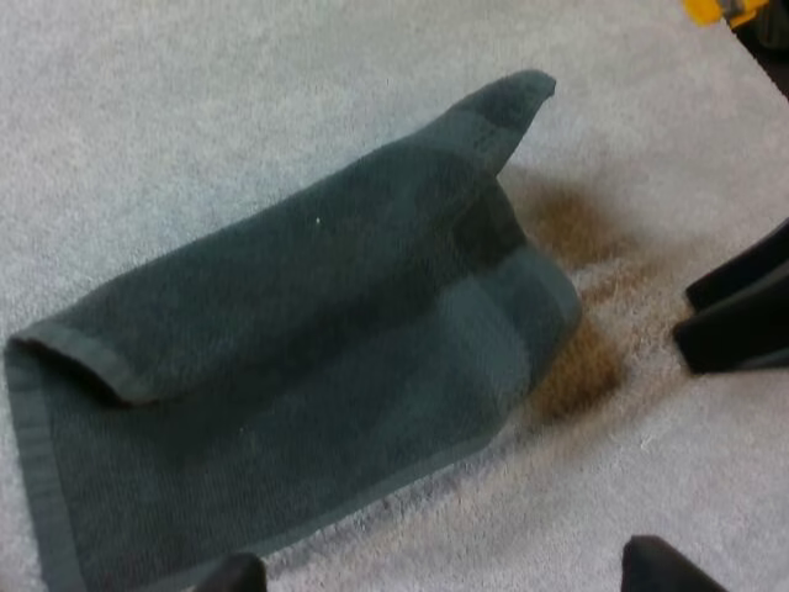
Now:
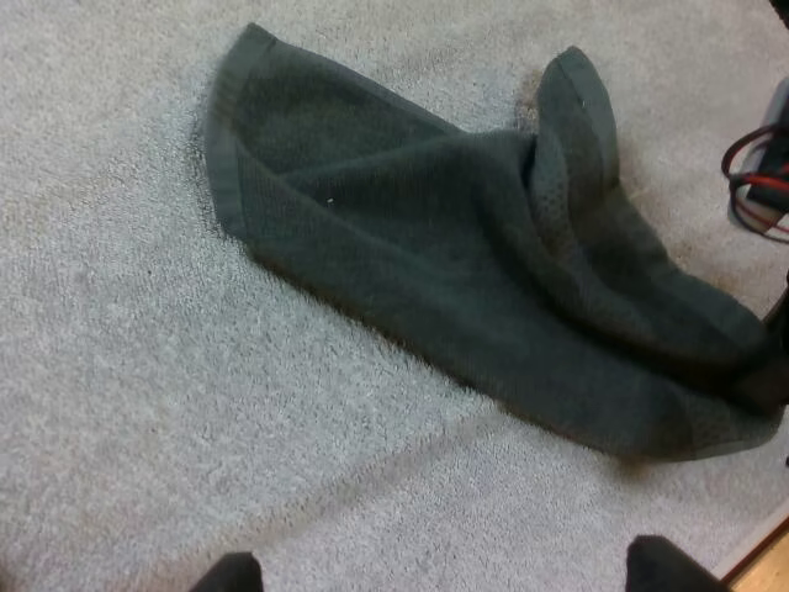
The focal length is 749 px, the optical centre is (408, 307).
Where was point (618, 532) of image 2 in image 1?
out of view
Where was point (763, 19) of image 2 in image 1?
[756, 82]
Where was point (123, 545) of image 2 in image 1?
out of view
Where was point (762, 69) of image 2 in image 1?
[757, 130]
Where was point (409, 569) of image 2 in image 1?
out of view
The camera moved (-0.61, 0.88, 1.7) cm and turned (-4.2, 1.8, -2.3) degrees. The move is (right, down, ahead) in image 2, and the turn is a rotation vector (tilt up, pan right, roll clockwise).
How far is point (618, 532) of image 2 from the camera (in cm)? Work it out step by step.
Same point in image 1: out of view, so can't triangulate
Estimated depth ≈ 38.8 cm
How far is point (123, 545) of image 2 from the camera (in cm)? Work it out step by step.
Same point in image 1: out of view, so can't triangulate
Estimated depth ≈ 30.0 cm
